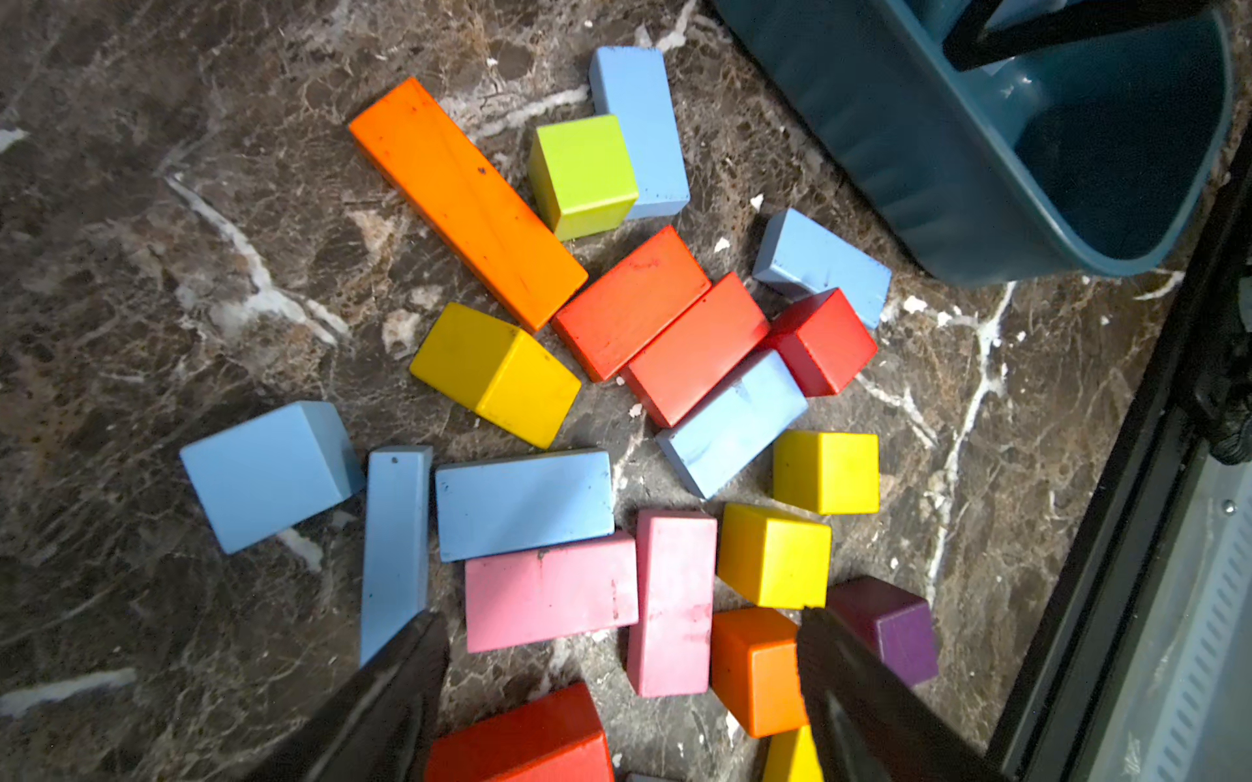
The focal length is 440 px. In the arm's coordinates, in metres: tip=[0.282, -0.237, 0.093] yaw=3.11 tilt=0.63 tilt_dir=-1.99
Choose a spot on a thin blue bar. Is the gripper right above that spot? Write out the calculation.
Thin blue bar: pixel (396, 542)
Going straight down, the gripper lands at: (568, 553)
Offset right in the picture ≈ -0.053 m
Offset up in the picture ≈ 0.010 m
Picture right, in the arm's axes = (cos(yaw), sin(yaw)) = (cos(3.11), sin(3.11)) = (-1.000, 0.032)
Picture up, in the arm's axes = (-sin(yaw), cos(yaw)) = (-0.032, -1.000)
Move = offset right × picture right + offset up × picture up = -0.053 × (-1.000, 0.032) + 0.010 × (-0.032, -1.000) = (0.053, -0.012) m
Target = tip + move = (0.282, -0.237) + (0.053, -0.012) = (0.335, -0.249) m
Distance to move = √(0.053² + (-0.012)²) = 0.054 m
Lined up (within 0.02 m)? 0.054 ≥ 0.02, so no
